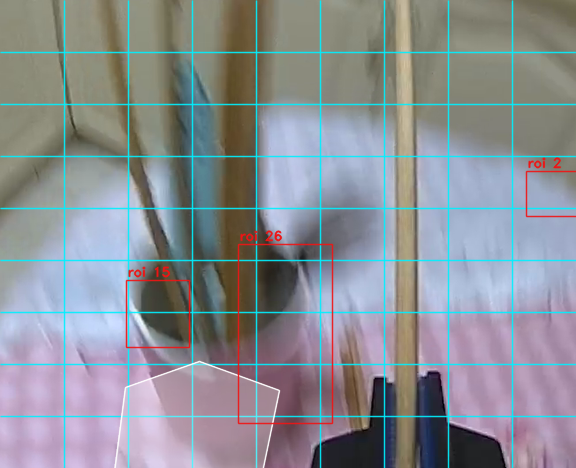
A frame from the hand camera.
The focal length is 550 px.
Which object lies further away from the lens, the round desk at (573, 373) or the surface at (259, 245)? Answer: the round desk at (573, 373)
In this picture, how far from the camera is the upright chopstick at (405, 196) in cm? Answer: 13.2 centimeters
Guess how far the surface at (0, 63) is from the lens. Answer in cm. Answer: 106.2 centimeters
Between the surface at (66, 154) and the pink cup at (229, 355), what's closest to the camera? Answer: the pink cup at (229, 355)
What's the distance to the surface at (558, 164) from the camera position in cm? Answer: 82.1 centimeters
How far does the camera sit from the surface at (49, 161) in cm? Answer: 137.1 centimeters
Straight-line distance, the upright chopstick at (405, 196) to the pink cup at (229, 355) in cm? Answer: 9.9 centimeters
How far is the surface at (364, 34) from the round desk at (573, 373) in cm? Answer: 67.7 centimeters
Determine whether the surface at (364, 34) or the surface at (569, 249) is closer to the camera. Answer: the surface at (569, 249)
